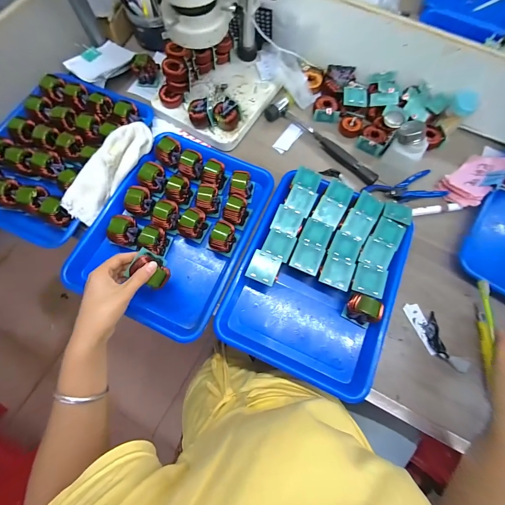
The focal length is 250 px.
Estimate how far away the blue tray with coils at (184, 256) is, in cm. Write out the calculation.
Edges: (209, 148), (127, 317)
Physical size ≈ 32.1 cm
Apparent size = √((209 - 127)² + (317 - 148)²) = 188 px
Distance = focal length · physical size / apparent size = 250 · 32.1 / 188 = 42.7 cm
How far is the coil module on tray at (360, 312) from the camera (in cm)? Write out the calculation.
Edges: (347, 302), (381, 318)
Physical size ≈ 5.9 cm
Apparent size = √((381 - 347)² + (318 - 302)²) = 38 px
Distance = focal length · physical size / apparent size = 250 · 5.9 / 38 = 38.8 cm
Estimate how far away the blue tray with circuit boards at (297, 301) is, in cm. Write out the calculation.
Edges: (412, 225), (333, 394)
Physical size ≈ 30.1 cm
Apparent size = √((412 - 333)² + (394 - 225)²) = 187 px
Distance = focal length · physical size / apparent size = 250 · 30.1 / 187 = 40.2 cm
